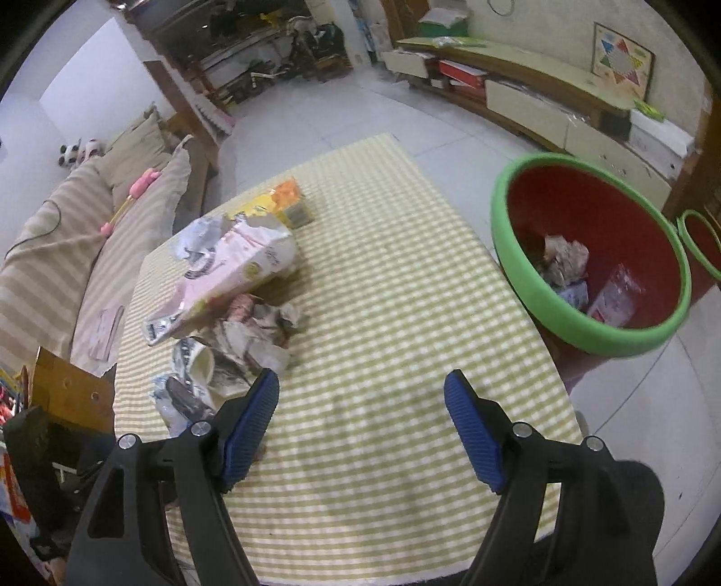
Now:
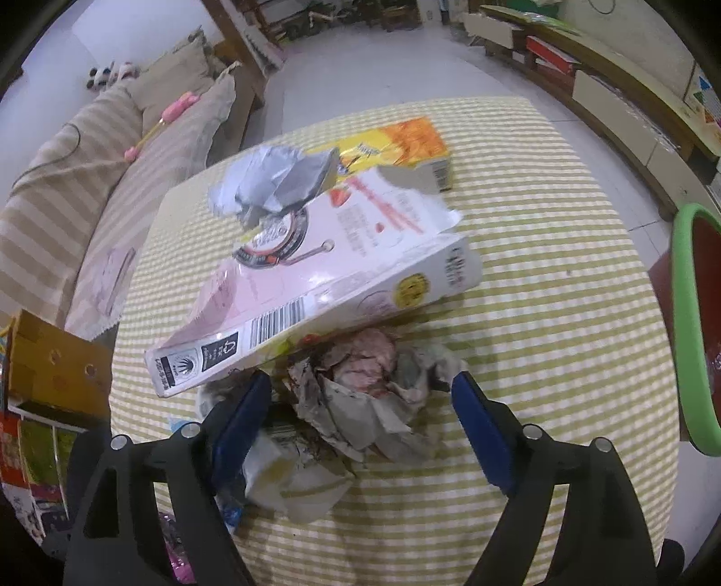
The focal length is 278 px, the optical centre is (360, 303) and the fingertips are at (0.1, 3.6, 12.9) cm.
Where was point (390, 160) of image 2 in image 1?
[269, 211]
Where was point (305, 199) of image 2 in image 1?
[217, 244]
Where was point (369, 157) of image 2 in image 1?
[259, 212]
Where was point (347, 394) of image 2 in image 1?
[230, 324]
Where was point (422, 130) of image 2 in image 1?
[287, 188]
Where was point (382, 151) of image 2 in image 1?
[266, 207]
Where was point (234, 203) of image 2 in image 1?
[184, 252]
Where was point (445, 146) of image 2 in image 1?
[299, 194]
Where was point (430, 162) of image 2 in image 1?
[288, 207]
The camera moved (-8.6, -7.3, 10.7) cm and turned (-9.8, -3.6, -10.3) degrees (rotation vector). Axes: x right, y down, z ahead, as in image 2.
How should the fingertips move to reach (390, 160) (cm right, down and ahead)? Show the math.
In image 1: (269, 211)
Lens distortion: too large to triangulate
Depth by eye ≈ 17.7 cm
Right of the camera ≈ 2.1 cm
Down from the camera ≈ -10.2 cm
From the fingertips = (right, down, depth) - fingertips = (2.1, -10.2, 17.7) - (0.1, 3.6, 12.9) = (2.0, -13.8, 4.8) cm
Between the fingers? no
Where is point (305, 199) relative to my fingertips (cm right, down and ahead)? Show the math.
In image 1: (217, 244)
Lens distortion: too large to triangulate
Depth by eye ≈ 14.1 cm
Right of the camera ≈ -3.0 cm
Down from the camera ≈ -5.6 cm
From the fingertips = (right, down, depth) - fingertips = (-3.0, -5.6, 14.1) - (0.1, 3.6, 12.9) = (-3.1, -9.2, 1.2) cm
Between the fingers? no
